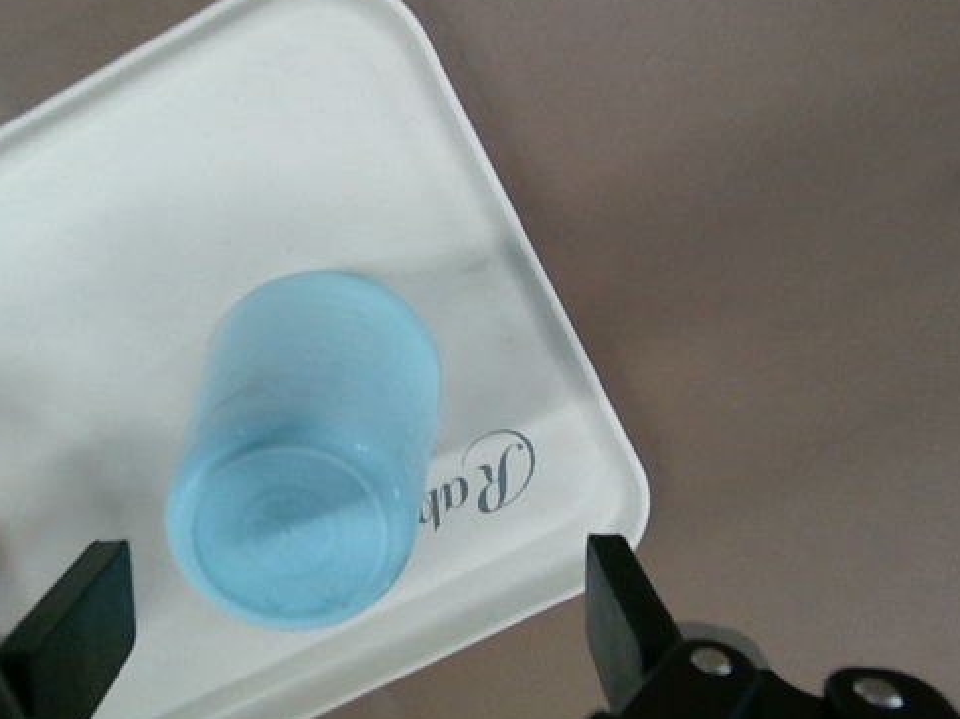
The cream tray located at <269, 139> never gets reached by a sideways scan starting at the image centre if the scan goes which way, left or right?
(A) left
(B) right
B
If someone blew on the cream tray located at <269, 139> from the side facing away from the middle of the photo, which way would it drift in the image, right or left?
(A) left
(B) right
B
